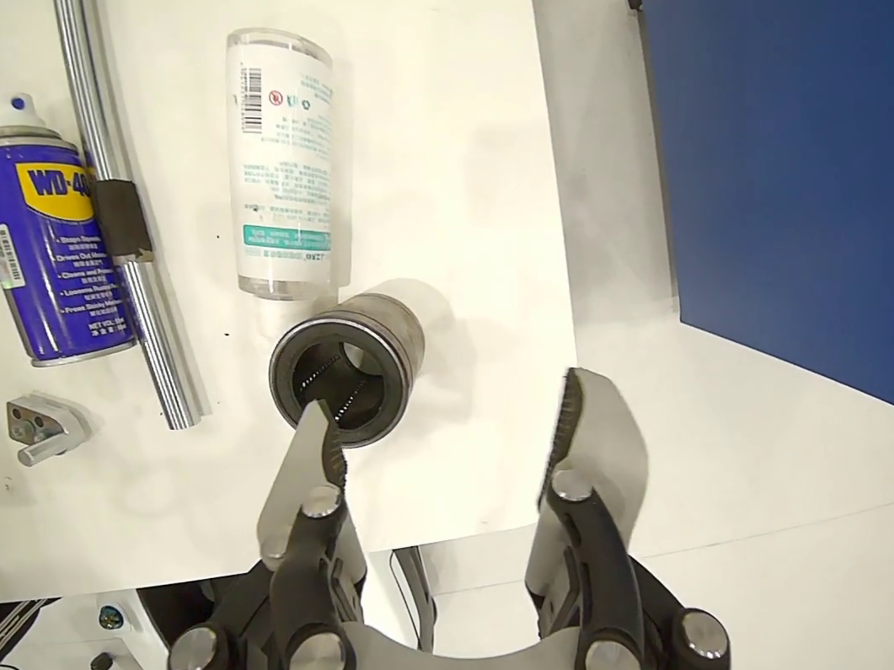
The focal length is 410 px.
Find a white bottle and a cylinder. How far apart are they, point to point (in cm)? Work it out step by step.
White bottle: pixel (277, 73), depth: about 14.2 cm
Cylinder: pixel (378, 348), depth: about 14.9 cm
Gap across the image: about 10.5 cm
Depth gap = 14.9 - 14.2 = 0.7 cm
Distance = sqrt(gap across the image^2 + depth gap^2) = sqrt(10.5^2 + 0.7^2) = 10.5 cm
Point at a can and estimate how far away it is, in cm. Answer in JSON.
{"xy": [82, 327], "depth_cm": 17.7}
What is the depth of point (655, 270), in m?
0.820
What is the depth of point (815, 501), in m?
1.005
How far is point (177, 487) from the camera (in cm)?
24.6
